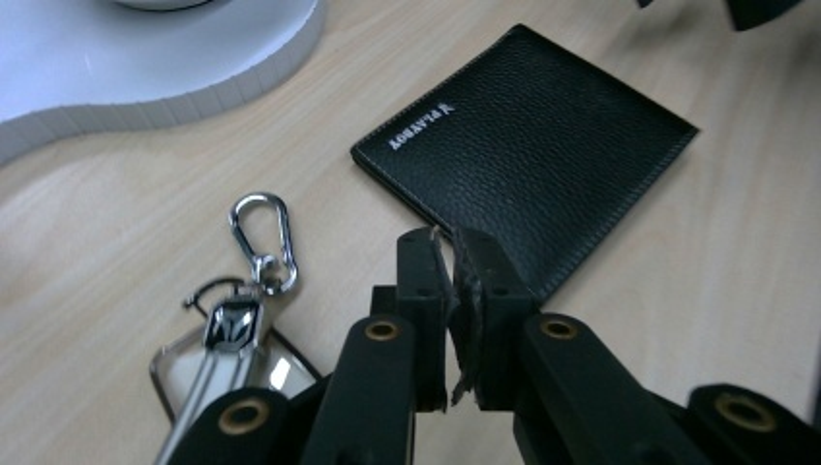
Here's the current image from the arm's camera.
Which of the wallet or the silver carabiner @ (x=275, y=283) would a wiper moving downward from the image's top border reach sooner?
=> The wallet.
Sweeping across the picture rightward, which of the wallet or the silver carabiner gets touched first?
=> The silver carabiner.
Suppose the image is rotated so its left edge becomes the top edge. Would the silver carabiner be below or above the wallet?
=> Above.
